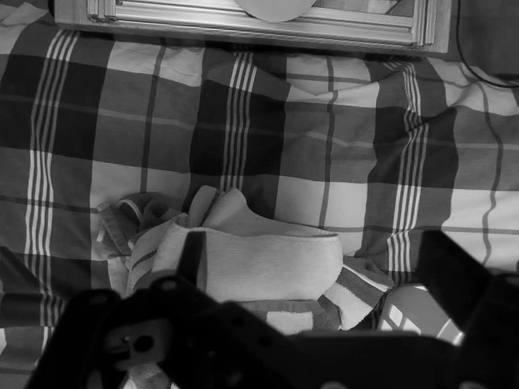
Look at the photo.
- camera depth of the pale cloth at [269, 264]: 0.546 m
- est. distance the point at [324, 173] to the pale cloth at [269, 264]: 0.184 m
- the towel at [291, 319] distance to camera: 0.543 m
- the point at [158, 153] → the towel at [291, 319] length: 0.317 m
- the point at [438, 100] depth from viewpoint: 0.706 m
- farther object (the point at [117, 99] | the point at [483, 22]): the point at [483, 22]
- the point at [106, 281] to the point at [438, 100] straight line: 0.633 m
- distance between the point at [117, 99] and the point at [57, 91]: 0.091 m
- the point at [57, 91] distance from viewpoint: 0.601 m
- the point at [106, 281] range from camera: 0.608 m
